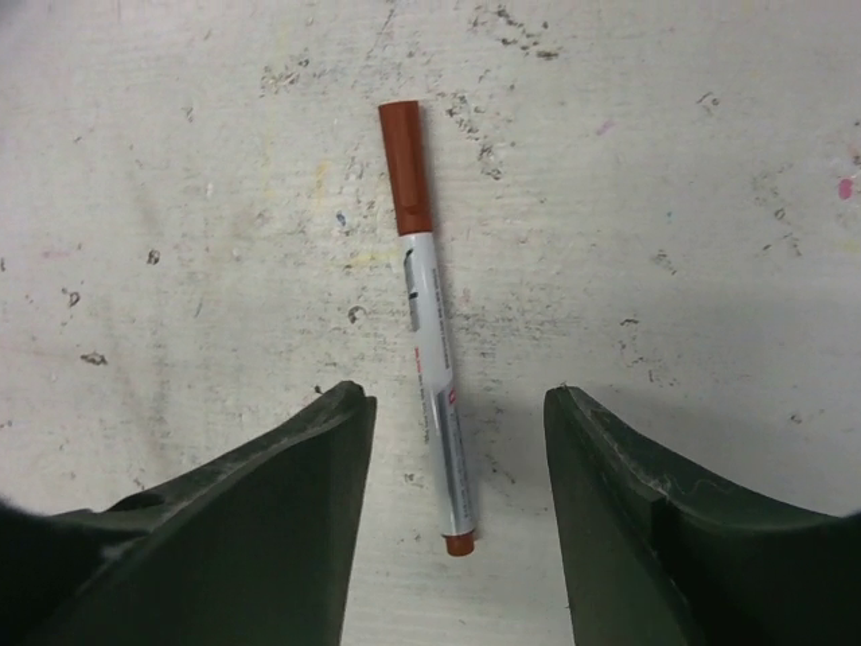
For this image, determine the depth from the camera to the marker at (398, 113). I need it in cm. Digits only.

17.6

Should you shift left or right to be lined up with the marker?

left

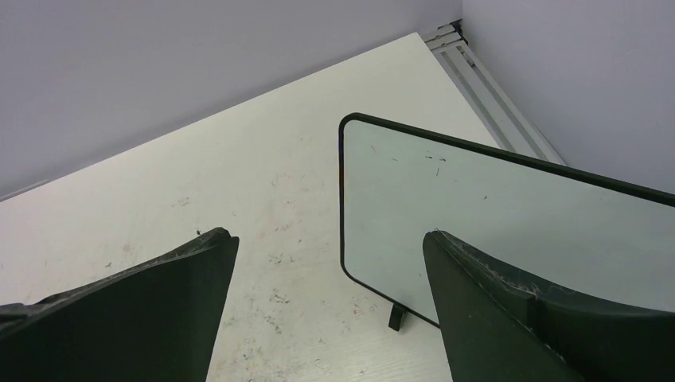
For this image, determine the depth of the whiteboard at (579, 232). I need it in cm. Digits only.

23.4

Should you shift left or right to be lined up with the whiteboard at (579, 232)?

right

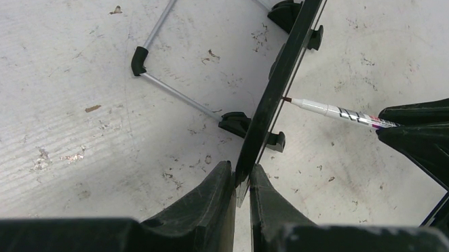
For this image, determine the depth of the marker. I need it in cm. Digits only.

23.2

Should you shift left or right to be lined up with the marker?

right

